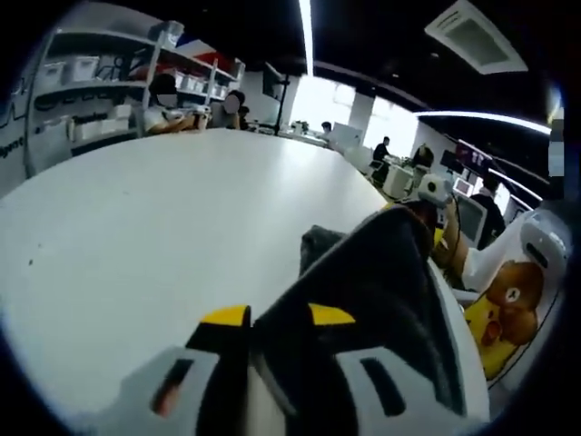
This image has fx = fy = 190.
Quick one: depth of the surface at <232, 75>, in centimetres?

It's roughly 371.1 cm from the lens.

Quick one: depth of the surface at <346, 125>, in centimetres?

It's roughly 508.8 cm from the lens.

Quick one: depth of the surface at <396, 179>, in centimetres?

It's roughly 389.9 cm from the lens.

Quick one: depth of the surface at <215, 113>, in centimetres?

It's roughly 174.1 cm from the lens.

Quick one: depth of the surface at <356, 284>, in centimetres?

It's roughly 12.0 cm from the lens.

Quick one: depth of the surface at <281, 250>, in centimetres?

It's roughly 23.7 cm from the lens.

